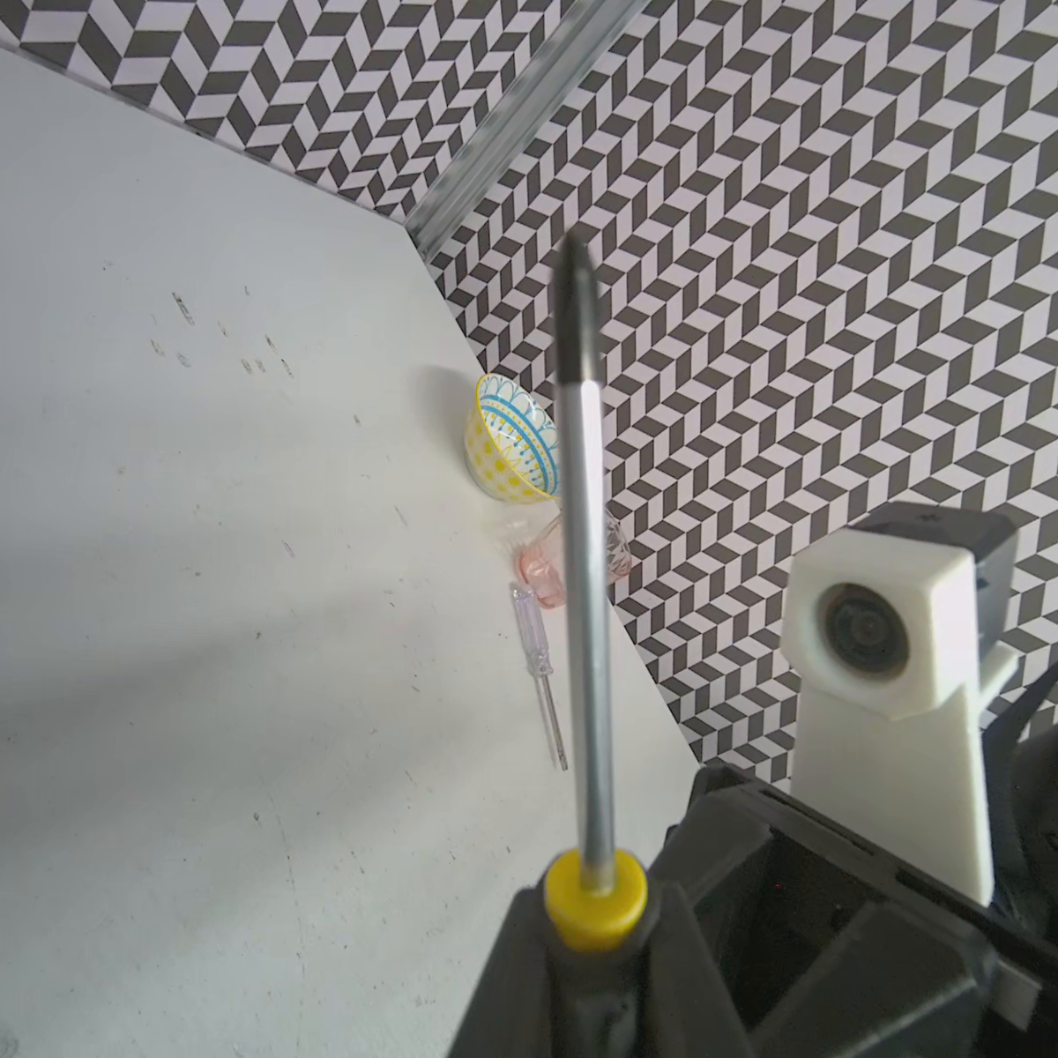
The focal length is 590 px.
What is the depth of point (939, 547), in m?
0.121
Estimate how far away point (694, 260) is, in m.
0.616
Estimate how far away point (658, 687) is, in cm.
64.9
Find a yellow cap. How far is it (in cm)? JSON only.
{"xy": [593, 920], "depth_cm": 7.9}
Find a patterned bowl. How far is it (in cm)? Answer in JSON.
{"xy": [511, 420], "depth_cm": 56.3}
